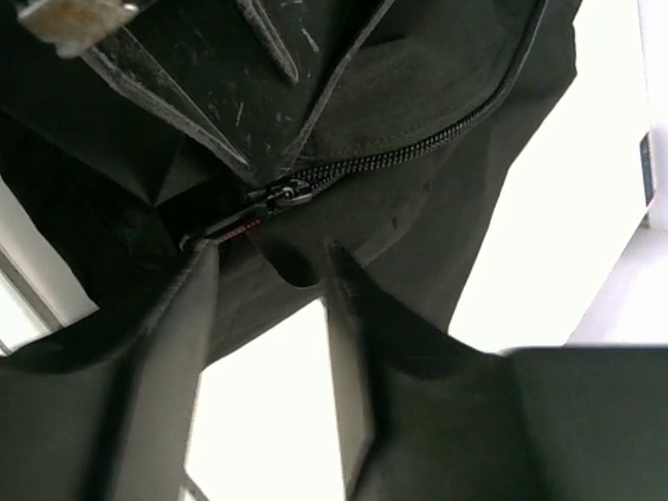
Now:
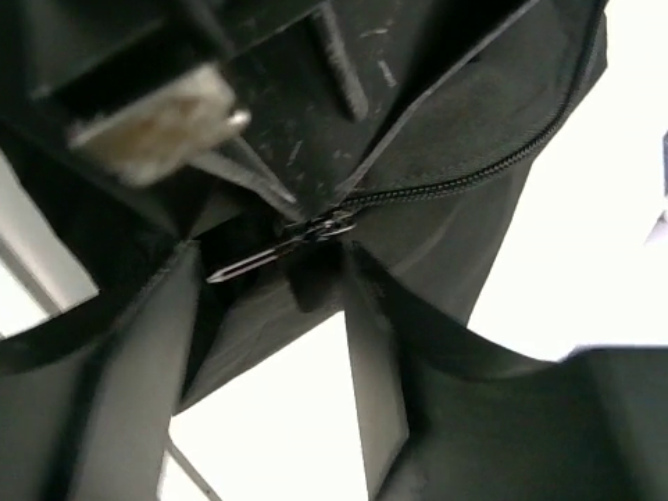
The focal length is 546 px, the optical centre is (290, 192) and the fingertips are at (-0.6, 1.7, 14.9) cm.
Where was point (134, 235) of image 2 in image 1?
[113, 228]
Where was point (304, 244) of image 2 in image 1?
[269, 215]
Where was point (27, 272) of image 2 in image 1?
[14, 268]
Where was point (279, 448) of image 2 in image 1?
[265, 448]
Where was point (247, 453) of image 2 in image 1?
[233, 452]
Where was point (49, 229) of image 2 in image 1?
[33, 225]
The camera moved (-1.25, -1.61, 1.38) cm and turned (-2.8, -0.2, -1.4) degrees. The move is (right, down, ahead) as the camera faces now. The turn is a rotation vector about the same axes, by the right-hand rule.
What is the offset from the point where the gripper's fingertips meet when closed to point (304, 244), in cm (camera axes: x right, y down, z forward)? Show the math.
In image 1: (269, 215)
Lens distortion: small
With the camera's turn undone = (269, 215) rotated by (2.8, 0.2, 1.4) degrees = (271, 188)
Shift in y = 188 − 244 = -56 px
Pixels from centre = 188 − 192 = -4 px
Depth = (focal length × move down − pixels from centre × move ahead) ÷ shift = (546 × (-1.61) − (-4) × 1.38) ÷ (-56) = (-879.06 − (-5.52)) ÷ (-56) = -873.54 ÷ (-56) = 15.6 cm
Right of the camera = (x − centre x) × depth ÷ focal length = (304 − 290) × 15.6 ÷ 546 = 0.4 cm
Down from the camera = (y − centre y) × depth ÷ focal length = (244 − 192) × 15.6 ÷ 546 = 1.5 cm
From the fingertips = (right, down, depth) − fingertips = (0.4, 1.5, 15.6) − (-0.6, 1.7, 14.9) = (1.0, -0.2, 0.7) cm
Would closing now pinch that exact spot? maybe
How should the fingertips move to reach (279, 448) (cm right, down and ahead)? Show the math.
In image 1: (265, 448)
Lens distortion: small
With the camera's turn undone = (265, 448) rotated by (2.8, 0.2, 1.4) degrees = (262, 415)
Shift in y = 415 − 448 = -33 px
Pixels from centre = 415 − 192 = 223 px
Depth = (focal length × move down − pixels from centre × move ahead) ÷ shift = (546 × (-1.61) − 223 × 1.38) ÷ (-33) = (-879.06 − 307.74) ÷ (-33) = -1186.8 ÷ (-33) = 36.0 cm
Right of the camera ≈ -0.7 cm
Down from the camera ≈ 17.1 cm
From the fingertips = (right, down, depth) − fingertips = (-0.7, 17.1, 36.0) − (-0.6, 1.7, 14.9) = (-0.1, 15.4, 21.1) cm
Would closing now pinch that exact spot? no
